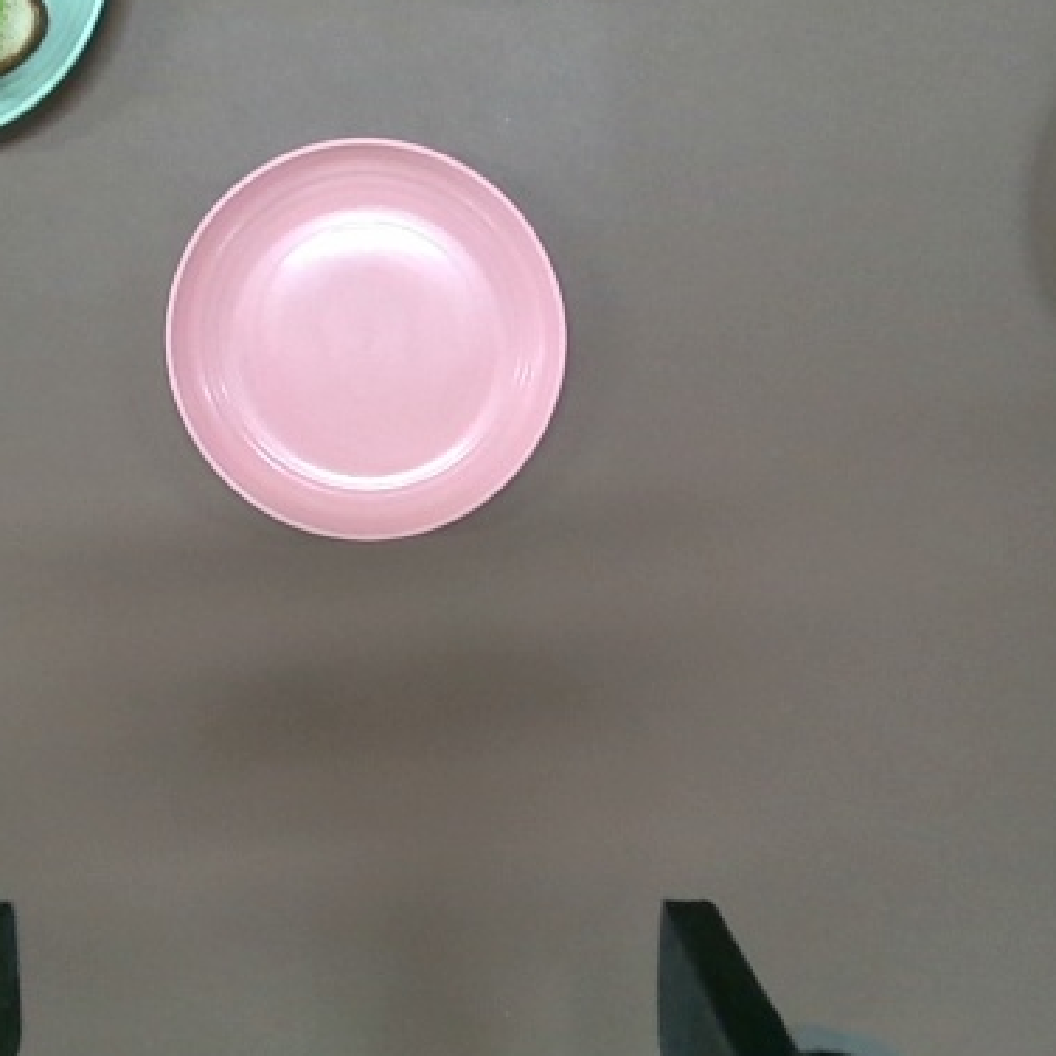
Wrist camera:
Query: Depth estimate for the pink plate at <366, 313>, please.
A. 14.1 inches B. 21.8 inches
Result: B
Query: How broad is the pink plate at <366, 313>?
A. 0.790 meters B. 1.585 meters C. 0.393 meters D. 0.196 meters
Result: D
